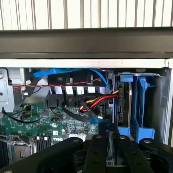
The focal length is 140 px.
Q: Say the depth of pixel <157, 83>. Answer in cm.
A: 21.1 centimeters.
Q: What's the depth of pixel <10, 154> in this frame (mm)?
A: 406 millimeters.
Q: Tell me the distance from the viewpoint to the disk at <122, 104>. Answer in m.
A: 0.195 meters.
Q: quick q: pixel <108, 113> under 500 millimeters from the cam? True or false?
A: True.
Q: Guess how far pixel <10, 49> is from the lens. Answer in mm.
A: 190 millimeters.
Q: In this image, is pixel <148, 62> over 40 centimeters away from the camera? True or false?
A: False.
